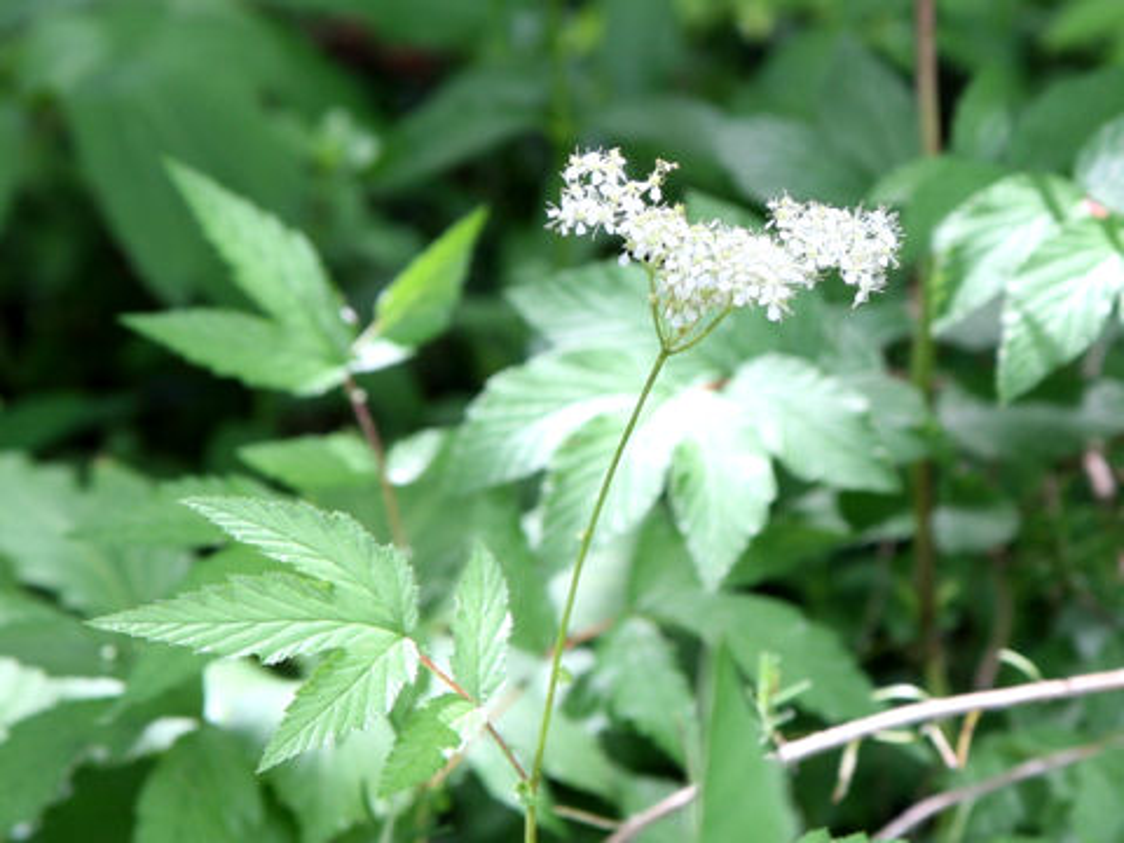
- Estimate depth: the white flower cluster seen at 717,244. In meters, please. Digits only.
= 0.431
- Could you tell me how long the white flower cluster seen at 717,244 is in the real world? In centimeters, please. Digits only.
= 7.8
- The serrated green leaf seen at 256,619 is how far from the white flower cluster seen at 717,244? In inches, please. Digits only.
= 5.2
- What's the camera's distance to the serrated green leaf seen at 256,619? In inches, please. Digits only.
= 17.1
